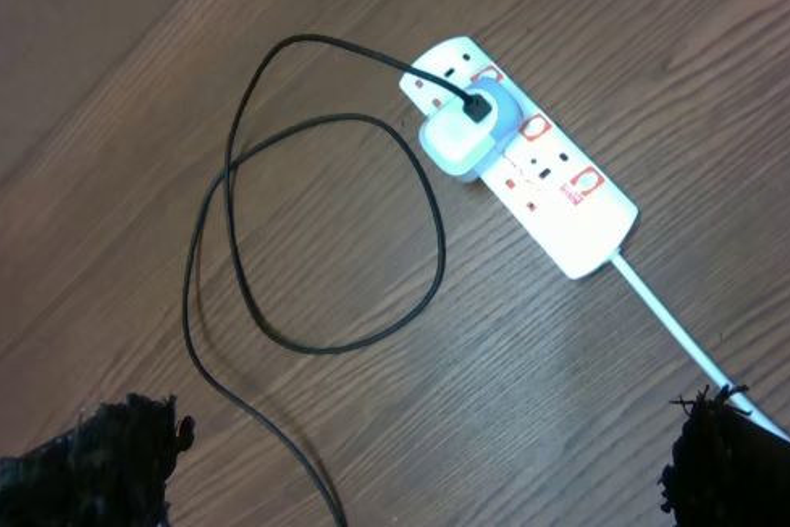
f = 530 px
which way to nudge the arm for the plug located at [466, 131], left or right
Should be right.
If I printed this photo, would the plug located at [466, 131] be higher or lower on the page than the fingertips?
The plug located at [466, 131] is higher in the photo.
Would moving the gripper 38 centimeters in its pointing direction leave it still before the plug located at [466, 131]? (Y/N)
N
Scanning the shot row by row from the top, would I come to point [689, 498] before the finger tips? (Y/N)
N.
